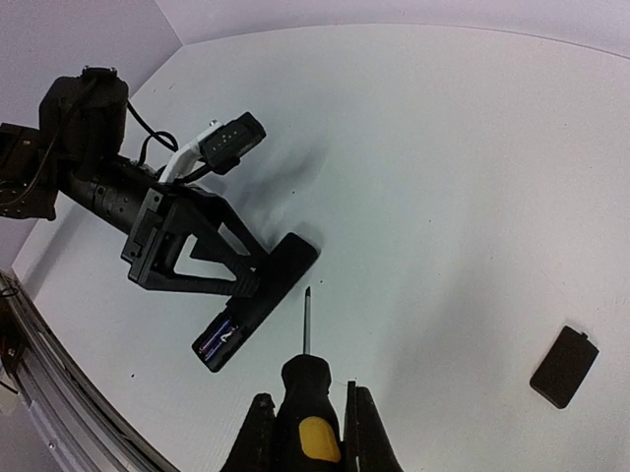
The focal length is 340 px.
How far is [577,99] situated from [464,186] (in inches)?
8.83

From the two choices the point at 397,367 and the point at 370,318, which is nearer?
the point at 397,367

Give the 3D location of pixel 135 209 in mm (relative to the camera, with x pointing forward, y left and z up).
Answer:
(246, 138, 21)

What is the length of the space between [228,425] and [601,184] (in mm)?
428

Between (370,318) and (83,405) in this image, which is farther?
(83,405)

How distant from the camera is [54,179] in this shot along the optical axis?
9.15 inches

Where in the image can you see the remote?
(266, 290)

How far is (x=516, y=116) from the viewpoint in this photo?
32.6 cm

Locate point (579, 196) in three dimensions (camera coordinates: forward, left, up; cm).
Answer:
(25.6, -26.5, 4.0)

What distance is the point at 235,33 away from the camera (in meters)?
0.711

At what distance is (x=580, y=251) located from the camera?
0.233 metres

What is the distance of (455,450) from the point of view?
19.7cm

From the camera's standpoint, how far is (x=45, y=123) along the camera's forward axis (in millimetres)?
197

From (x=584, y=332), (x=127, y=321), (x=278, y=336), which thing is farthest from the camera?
(x=127, y=321)

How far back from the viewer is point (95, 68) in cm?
21.3

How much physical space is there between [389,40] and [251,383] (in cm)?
52.2

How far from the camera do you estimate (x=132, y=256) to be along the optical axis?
222 millimetres

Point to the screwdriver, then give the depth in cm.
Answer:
(303, 379), 10.0 cm

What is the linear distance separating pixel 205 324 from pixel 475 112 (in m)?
0.381
